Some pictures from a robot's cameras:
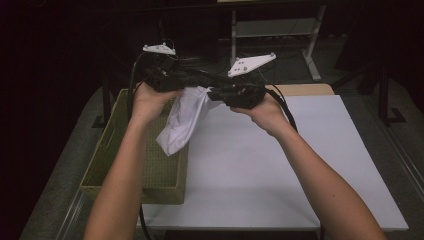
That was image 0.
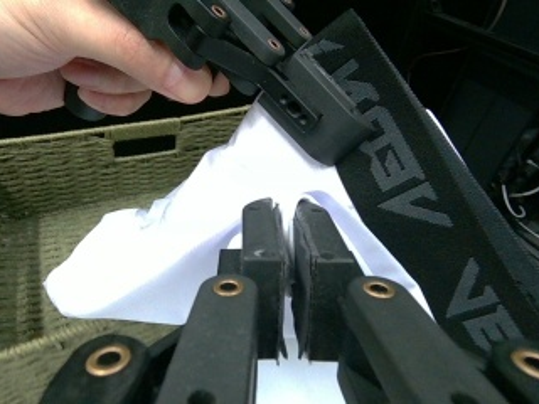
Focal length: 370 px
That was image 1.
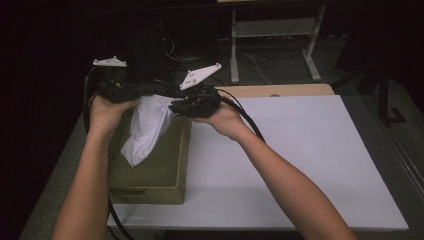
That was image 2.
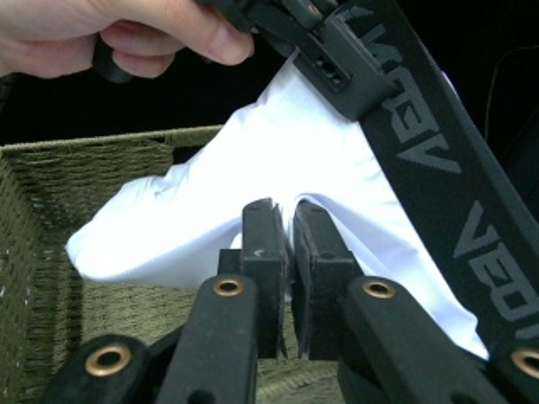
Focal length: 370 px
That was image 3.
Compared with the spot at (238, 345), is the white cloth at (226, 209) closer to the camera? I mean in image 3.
Nope.
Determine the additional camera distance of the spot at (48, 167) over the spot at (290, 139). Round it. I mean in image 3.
Approx. 16 centimetres.
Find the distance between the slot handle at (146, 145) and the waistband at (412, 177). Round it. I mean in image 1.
Approx. 41 centimetres.
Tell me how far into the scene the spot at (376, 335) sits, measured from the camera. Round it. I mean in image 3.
Approx. 6 centimetres.
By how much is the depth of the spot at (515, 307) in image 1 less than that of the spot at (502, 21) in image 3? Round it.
96 centimetres.
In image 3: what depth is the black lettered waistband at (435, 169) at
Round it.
Approx. 16 centimetres.
